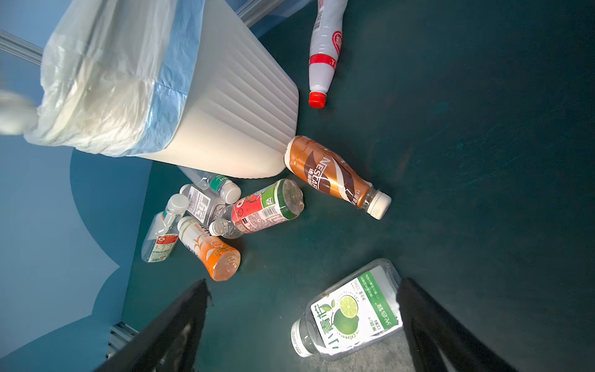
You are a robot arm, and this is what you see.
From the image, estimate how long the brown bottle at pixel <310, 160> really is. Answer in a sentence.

In real life, the brown bottle at pixel <310, 160> is about 160 millimetres long.

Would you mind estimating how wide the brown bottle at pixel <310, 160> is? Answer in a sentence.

Side to side, the width of the brown bottle at pixel <310, 160> is about 47 millimetres.

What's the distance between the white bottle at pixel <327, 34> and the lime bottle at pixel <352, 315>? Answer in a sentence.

A straight line from the white bottle at pixel <327, 34> to the lime bottle at pixel <352, 315> would be 393 millimetres long.

